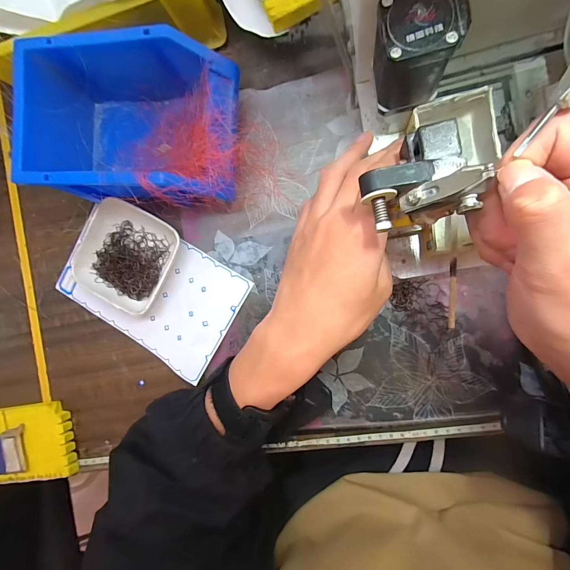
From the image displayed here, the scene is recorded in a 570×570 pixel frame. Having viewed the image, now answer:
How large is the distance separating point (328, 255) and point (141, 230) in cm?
23.1

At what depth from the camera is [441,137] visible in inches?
6.54

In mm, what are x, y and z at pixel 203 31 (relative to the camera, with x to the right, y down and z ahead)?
(-77, -238, 309)

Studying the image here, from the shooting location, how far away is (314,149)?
309mm

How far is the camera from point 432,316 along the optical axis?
281 millimetres

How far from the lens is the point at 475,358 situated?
10.78 inches

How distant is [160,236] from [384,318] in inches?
9.49

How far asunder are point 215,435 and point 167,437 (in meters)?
0.046

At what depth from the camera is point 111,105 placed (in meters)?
0.352

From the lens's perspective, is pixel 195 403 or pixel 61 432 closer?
pixel 195 403

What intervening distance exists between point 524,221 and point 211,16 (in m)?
0.332

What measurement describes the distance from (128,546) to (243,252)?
25.1cm

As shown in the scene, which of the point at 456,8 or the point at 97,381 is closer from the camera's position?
the point at 456,8

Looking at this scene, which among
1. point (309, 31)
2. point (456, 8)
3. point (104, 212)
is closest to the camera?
point (456, 8)

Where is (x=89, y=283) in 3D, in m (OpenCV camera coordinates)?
(-0.202, -0.001, 0.336)

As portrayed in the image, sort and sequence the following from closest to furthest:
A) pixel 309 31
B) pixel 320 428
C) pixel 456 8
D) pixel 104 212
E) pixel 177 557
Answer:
pixel 456 8, pixel 177 557, pixel 309 31, pixel 320 428, pixel 104 212

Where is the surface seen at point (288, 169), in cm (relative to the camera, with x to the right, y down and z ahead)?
(0.4, -11.2, 31.3)

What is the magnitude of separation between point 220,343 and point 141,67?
0.868 ft

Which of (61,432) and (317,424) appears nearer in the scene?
(317,424)

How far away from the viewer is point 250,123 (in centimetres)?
31.9

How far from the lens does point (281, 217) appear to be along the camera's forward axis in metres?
0.314

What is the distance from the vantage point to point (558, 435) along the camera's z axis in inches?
7.95

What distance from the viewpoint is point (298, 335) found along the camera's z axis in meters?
0.201
